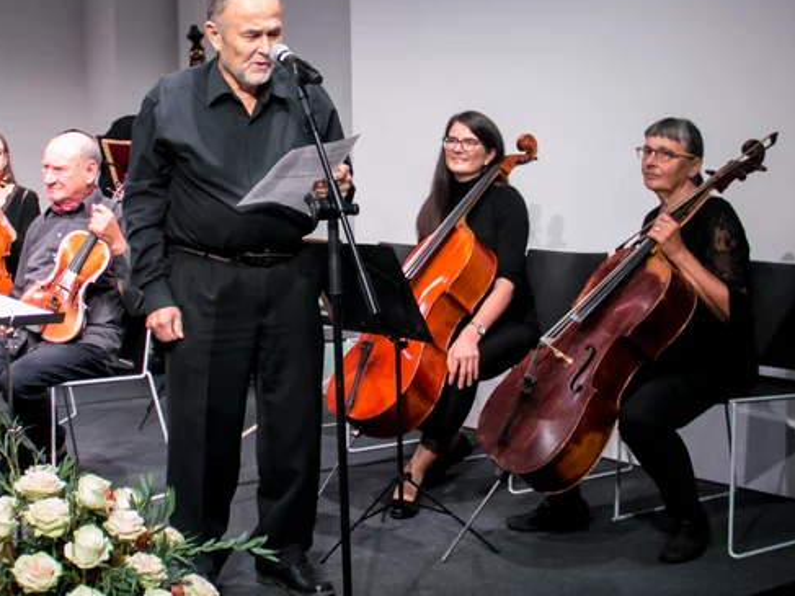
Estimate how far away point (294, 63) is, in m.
2.310
